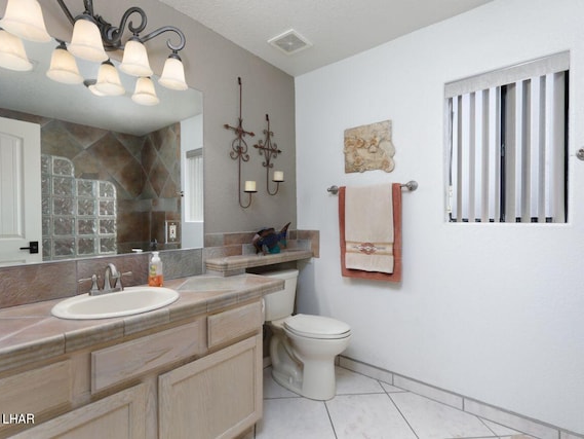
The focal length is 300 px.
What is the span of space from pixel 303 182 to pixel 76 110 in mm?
1659

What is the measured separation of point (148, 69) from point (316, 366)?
1976 millimetres

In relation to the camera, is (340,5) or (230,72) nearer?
(340,5)

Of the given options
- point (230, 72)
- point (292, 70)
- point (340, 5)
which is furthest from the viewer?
point (292, 70)

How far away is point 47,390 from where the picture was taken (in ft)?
2.81

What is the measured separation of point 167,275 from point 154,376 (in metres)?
0.66

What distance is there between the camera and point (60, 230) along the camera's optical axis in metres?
1.34

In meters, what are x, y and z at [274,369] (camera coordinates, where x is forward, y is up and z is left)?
(2.21, -1.11, 0.13)

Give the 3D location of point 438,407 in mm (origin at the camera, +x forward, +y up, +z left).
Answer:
(1872, -1165, -910)

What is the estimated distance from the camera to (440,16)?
1.86 m

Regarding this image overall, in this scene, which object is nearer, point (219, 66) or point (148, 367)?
point (148, 367)

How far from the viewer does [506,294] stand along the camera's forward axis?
171cm

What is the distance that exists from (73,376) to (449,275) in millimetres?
1936

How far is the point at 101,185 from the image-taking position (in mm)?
1503

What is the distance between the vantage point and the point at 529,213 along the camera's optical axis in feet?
5.50

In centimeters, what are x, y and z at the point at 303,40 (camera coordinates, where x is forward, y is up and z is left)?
(209, 124, -8)

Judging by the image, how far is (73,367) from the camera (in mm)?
914

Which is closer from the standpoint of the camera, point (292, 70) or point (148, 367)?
point (148, 367)

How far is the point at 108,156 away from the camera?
5.03ft

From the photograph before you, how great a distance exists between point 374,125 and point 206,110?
1177 mm

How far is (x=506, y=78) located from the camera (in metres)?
1.73

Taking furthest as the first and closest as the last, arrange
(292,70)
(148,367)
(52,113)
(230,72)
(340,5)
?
(292,70) → (230,72) → (340,5) → (52,113) → (148,367)

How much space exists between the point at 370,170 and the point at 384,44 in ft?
2.91
